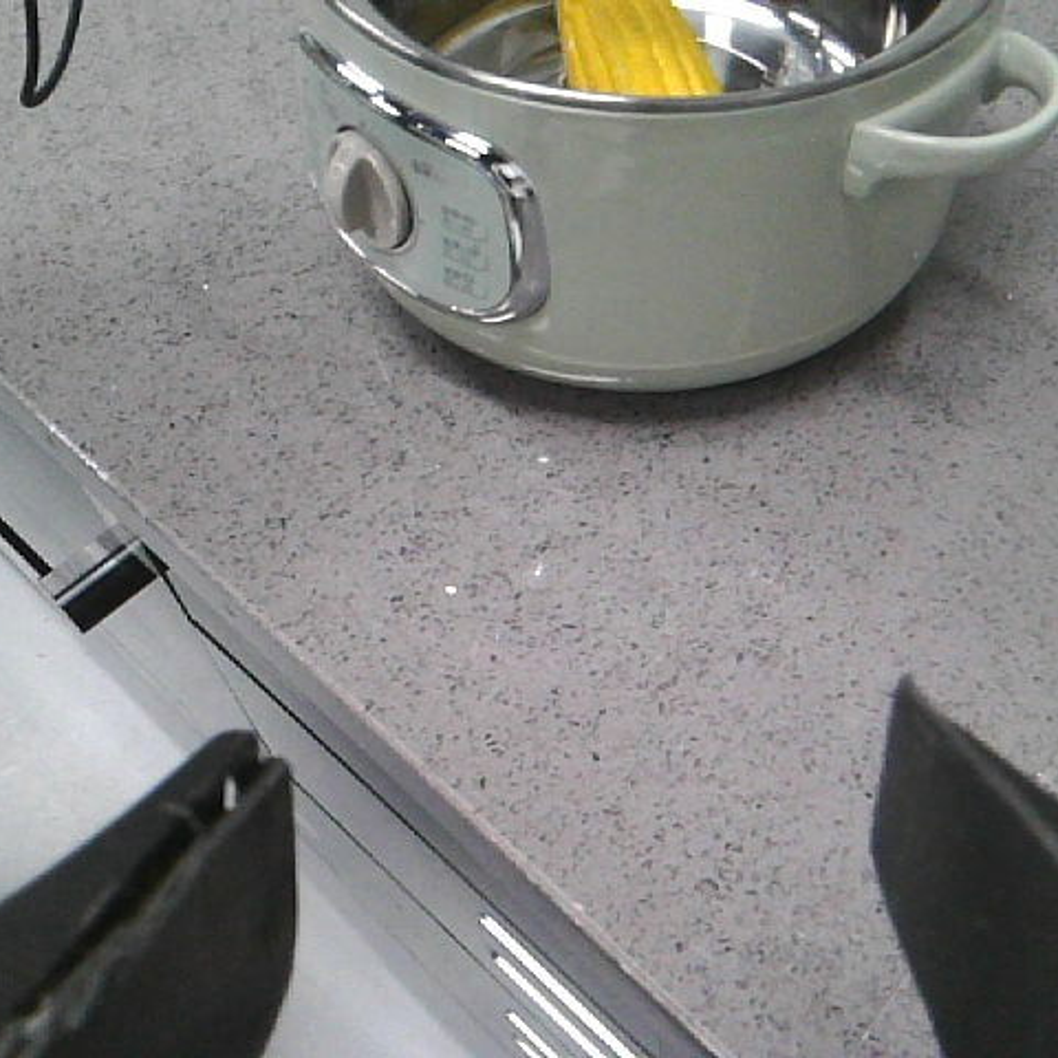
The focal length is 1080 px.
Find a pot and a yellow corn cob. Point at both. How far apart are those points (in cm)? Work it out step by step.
Pot: pixel (591, 241), depth ≈ 32.7 cm
Yellow corn cob: pixel (624, 45), depth ≈ 38.2 cm
Gap in the image plane ≈ 8.3 cm
Depth gap = 38.2 - 32.7 = 5.5 cm
Straight-line distance = sqrt(gap in the image plane^2 + depth gap^2) = sqrt(8.3^2 + 5.5^2) = 10.0 cm
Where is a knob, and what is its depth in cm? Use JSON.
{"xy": [366, 197], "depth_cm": 34.6}
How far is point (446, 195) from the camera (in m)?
0.33
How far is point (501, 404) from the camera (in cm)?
41.0
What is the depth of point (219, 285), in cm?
45.0
